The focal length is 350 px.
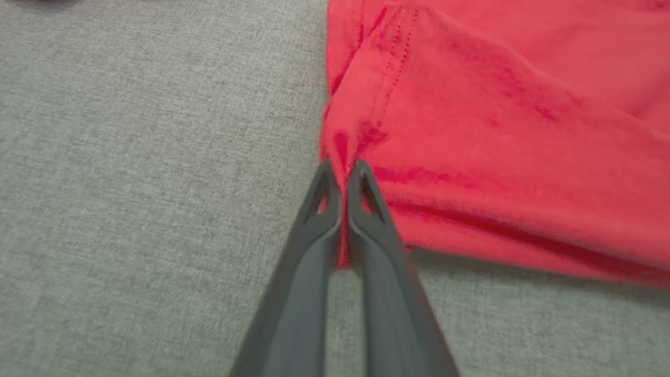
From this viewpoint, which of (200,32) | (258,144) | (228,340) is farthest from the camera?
(200,32)

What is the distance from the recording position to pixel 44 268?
0.112m

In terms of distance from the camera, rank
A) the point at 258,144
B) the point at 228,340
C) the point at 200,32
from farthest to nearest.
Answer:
the point at 200,32, the point at 258,144, the point at 228,340

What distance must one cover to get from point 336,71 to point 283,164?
0.044 m

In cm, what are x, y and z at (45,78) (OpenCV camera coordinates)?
(-12.3, -4.7, 14.1)

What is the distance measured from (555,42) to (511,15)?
0.028 meters

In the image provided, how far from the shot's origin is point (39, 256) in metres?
0.113

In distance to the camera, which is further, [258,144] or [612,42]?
[612,42]

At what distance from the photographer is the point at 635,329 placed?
0.412 ft

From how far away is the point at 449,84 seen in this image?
13.6cm

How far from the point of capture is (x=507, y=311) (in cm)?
12.4

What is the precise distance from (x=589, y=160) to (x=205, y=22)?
0.180m

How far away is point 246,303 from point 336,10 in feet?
0.435

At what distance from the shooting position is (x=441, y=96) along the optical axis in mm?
135

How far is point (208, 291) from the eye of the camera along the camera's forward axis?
115 mm

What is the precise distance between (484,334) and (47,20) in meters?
0.233

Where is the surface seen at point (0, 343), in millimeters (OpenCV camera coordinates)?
(-98, 46, 102)

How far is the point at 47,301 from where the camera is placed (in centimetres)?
10.8

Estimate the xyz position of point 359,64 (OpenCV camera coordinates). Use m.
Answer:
(0.009, -0.047, 0.127)

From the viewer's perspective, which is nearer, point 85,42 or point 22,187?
point 22,187

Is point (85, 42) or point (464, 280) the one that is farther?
point (85, 42)

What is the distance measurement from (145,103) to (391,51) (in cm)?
10.3

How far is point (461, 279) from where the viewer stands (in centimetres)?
12.7
